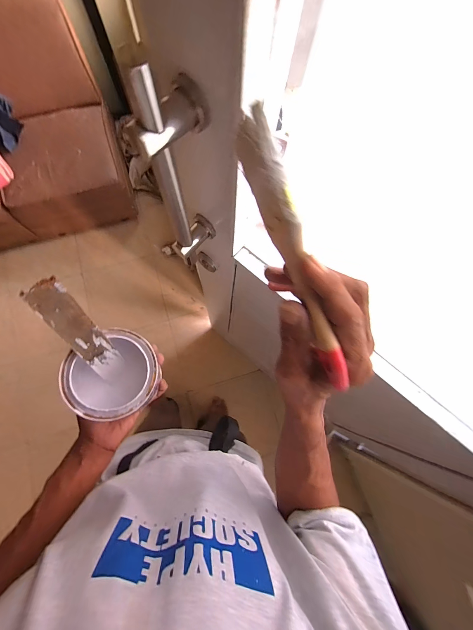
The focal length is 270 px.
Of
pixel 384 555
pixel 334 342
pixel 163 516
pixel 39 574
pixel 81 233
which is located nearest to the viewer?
pixel 334 342

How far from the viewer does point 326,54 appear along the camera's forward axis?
493 millimetres

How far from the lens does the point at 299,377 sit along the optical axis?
7.82 inches

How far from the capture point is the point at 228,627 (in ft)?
0.596

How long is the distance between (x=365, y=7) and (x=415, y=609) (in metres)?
1.960

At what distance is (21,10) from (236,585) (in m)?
1.925

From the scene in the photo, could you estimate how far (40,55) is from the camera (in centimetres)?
118.2

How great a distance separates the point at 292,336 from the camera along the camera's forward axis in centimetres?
18.3

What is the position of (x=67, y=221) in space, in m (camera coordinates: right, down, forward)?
(-0.896, -0.498, 1.423)

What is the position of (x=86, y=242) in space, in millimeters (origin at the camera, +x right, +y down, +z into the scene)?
(-859, -414, 1534)

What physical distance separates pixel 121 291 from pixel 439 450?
150.0 cm

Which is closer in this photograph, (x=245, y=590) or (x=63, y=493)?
(x=245, y=590)

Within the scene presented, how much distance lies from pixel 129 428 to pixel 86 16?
204.4 cm

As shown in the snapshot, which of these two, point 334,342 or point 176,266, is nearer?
point 334,342

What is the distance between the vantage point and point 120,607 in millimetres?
183

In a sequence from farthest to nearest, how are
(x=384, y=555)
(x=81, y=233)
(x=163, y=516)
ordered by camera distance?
(x=81, y=233) > (x=384, y=555) > (x=163, y=516)

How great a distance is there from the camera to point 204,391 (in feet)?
4.517

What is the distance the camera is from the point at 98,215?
4.787ft

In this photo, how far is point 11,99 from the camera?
123.8 centimetres

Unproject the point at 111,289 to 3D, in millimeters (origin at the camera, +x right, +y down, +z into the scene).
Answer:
(-710, -146, 1522)

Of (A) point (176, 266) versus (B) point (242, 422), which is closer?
(B) point (242, 422)

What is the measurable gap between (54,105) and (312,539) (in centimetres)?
188.7

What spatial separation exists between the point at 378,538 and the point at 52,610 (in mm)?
1593
